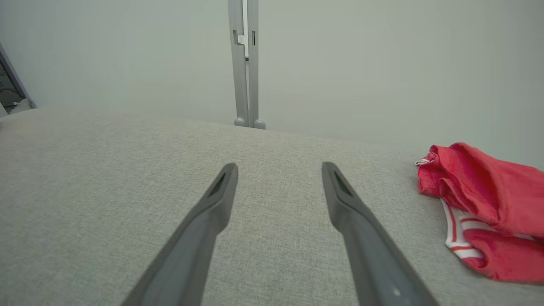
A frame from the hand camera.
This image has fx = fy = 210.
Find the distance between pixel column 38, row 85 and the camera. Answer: 83.2 cm
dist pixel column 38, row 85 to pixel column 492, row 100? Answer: 160.9 cm
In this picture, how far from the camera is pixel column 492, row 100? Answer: 54.4 cm
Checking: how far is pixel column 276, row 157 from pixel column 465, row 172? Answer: 22.4 cm
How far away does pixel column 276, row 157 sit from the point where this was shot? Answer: 30.0 cm
